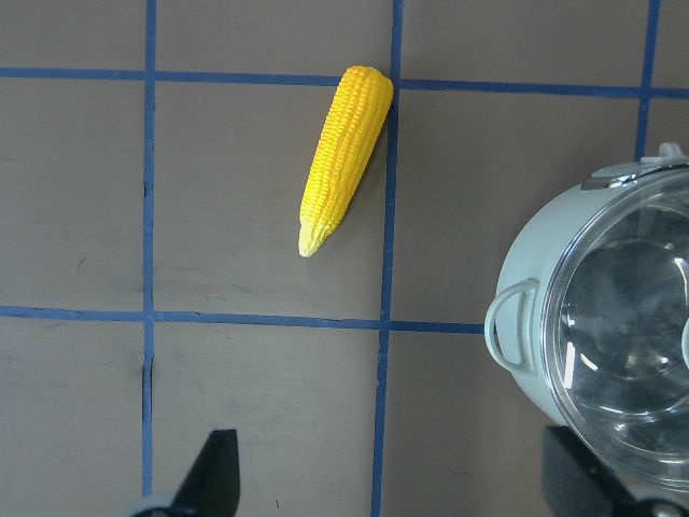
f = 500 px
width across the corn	5 centimeters.
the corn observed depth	44 centimeters.
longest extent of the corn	18 centimeters.
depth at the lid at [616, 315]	43 centimeters.
